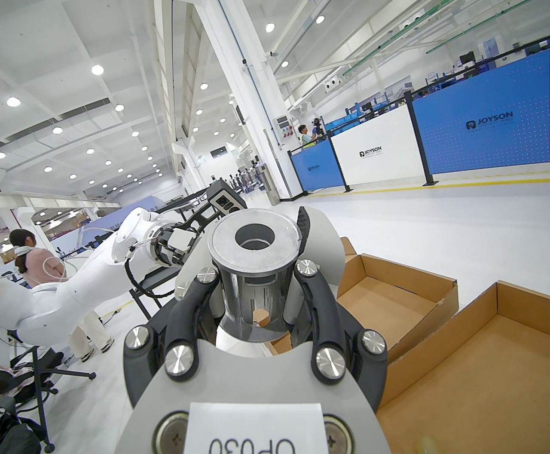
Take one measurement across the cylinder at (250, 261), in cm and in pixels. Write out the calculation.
True size ≈ 6.8 cm
Endpoints: (239, 338), (259, 208)
Size in the image = √((259 − 239)² + (338 − 208)²) = 132 px
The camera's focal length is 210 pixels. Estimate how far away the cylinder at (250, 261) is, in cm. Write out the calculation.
Distance = focal length × true size ÷ size in the image = 210 × 6.8 ÷ 132 = 10.8 cm
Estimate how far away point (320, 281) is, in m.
0.08
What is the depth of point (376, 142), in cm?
280.9
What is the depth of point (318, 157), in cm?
369.5
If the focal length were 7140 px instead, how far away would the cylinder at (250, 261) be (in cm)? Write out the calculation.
Distance = focal length × true size ÷ size in the image = 7140 × 6.8 ÷ 132 = 367.8 cm
